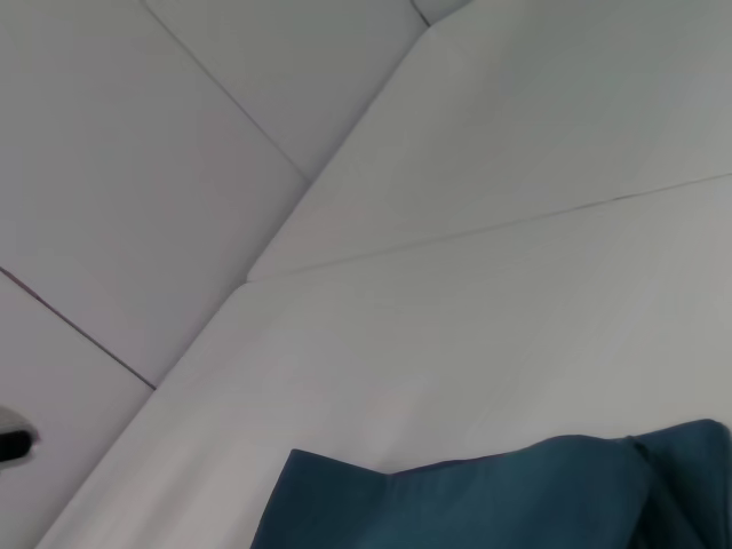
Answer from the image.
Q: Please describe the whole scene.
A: Most of the view is filled by plain, pale surfaces crossed by thin seams, with a diagonal edge where two of them meet. A piece of dark teal fabric shows along the bottom right, and a small black object is partly visible at the left edge.
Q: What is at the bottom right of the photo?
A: It is a piece of dark teal cloth, possibly a garment.
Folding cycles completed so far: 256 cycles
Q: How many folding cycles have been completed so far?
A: 256 cycles have been completed so far.
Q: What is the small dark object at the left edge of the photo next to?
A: A pale panelled surface
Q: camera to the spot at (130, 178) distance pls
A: 87.9 centimetres
